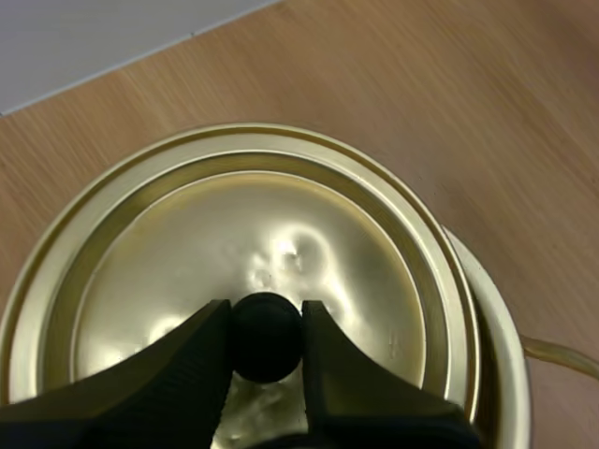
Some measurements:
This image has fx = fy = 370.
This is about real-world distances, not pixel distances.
[INFO] direct distance point (82, 359)–point (502, 249): 244 mm
[INFO] depth of point (337, 79): 270 mm
[INFO] point (264, 18) depth: 279 mm
[INFO] depth separation point (146, 210) to point (184, 72): 124 mm
[INFO] point (502, 249) depth: 245 mm
[INFO] deeper object, point (200, 413) vs point (82, 359): point (82, 359)
